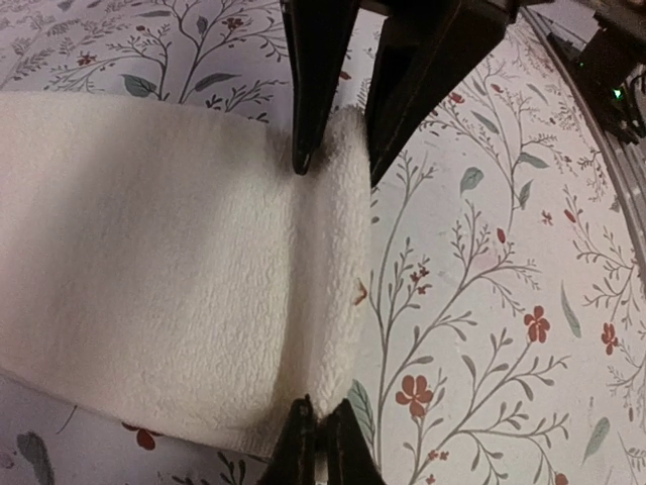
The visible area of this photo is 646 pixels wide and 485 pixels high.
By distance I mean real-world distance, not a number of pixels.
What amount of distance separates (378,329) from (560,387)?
98 millimetres

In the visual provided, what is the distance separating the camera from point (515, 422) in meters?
0.114

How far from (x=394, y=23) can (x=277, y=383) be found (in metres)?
0.130

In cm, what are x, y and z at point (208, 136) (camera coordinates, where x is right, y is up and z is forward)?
(-4.8, 4.3, 13.8)

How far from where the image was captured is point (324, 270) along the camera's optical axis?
0.357 feet

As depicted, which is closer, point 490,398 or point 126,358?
point 126,358

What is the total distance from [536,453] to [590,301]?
3.64 inches

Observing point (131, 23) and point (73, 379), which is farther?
point (131, 23)

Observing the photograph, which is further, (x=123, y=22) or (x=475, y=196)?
(x=123, y=22)

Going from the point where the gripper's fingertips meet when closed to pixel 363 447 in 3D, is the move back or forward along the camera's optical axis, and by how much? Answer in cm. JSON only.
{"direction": "back", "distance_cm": 2.7}

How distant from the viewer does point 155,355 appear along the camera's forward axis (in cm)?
9.8

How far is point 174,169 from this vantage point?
12.9 centimetres

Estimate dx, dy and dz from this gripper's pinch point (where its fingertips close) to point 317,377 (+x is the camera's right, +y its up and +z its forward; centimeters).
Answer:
(-0.1, 1.3, -0.2)

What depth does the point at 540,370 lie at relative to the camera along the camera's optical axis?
127mm

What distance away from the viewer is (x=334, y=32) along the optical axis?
0.086m

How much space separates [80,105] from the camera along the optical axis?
137mm

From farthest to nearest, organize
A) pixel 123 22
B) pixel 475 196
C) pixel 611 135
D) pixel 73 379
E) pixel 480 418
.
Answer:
pixel 611 135 → pixel 123 22 → pixel 475 196 → pixel 480 418 → pixel 73 379

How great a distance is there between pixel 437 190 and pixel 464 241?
0.029 metres

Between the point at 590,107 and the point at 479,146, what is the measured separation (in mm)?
224

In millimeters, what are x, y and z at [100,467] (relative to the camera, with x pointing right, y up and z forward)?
(-74, -78, 82)

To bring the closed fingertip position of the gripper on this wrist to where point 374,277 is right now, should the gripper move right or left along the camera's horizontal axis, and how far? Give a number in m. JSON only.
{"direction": "right", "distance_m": 0.021}

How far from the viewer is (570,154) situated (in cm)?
21.3

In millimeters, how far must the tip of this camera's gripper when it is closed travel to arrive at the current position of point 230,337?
37

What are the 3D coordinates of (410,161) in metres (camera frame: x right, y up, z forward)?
(0.046, 0.039, 0.169)

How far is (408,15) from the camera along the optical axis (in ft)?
0.321

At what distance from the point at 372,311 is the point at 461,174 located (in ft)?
0.312

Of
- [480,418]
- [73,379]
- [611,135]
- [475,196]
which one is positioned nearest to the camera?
[73,379]
